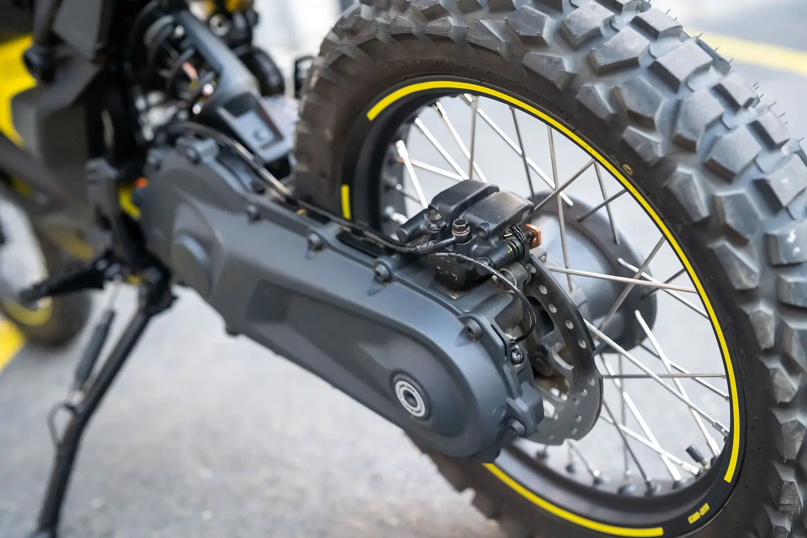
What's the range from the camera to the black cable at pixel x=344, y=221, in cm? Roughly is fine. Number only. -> 110
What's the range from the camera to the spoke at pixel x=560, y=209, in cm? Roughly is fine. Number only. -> 106
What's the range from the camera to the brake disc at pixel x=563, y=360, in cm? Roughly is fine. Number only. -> 106
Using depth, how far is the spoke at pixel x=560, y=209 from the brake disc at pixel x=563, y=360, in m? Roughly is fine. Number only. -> 0.15
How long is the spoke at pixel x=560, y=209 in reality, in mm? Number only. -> 160
